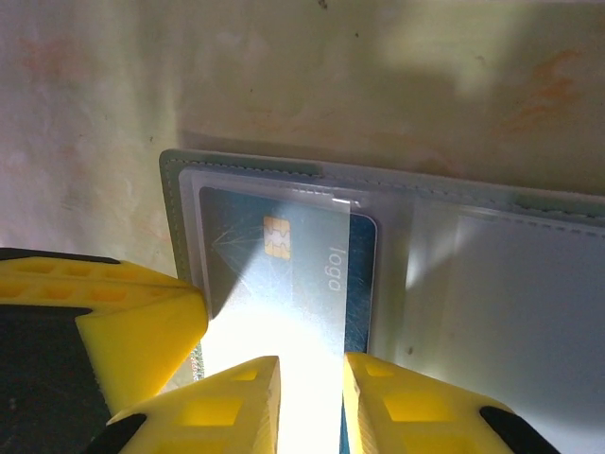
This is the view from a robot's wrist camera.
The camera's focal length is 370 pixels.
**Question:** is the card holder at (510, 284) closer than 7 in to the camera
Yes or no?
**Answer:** Yes.

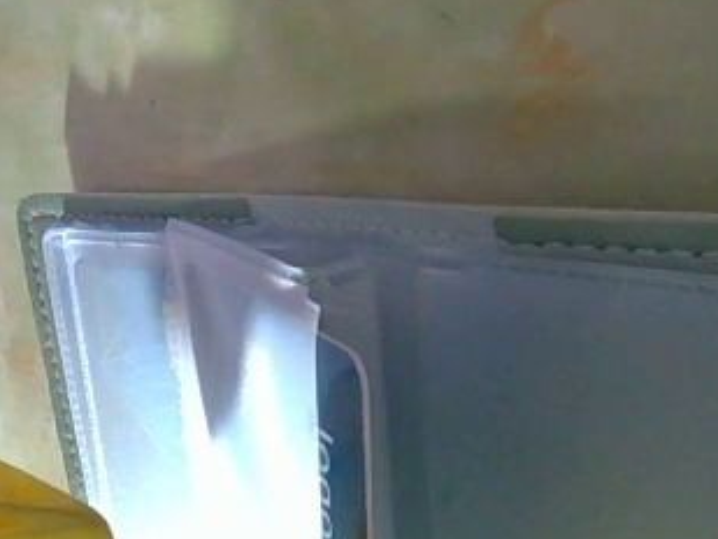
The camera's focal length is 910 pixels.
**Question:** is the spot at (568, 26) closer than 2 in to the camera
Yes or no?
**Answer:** No.

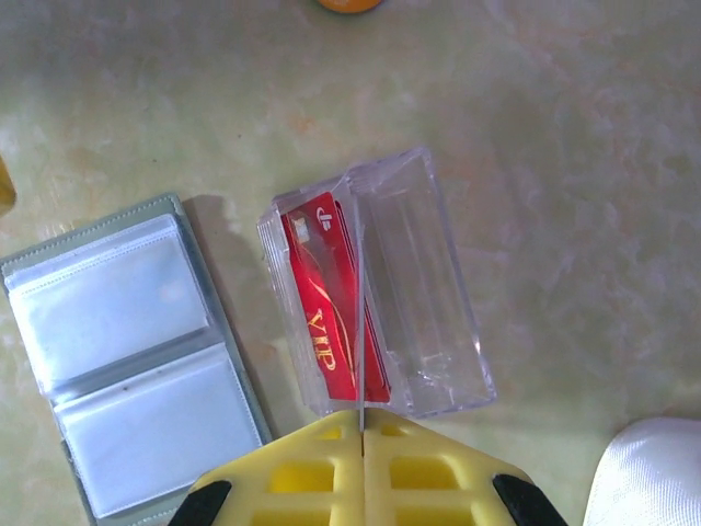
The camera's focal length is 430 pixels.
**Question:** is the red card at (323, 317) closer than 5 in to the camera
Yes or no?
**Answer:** No.

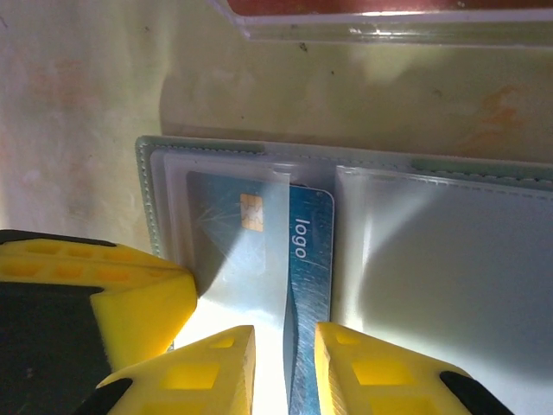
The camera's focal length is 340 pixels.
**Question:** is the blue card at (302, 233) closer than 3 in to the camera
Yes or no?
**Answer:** No.

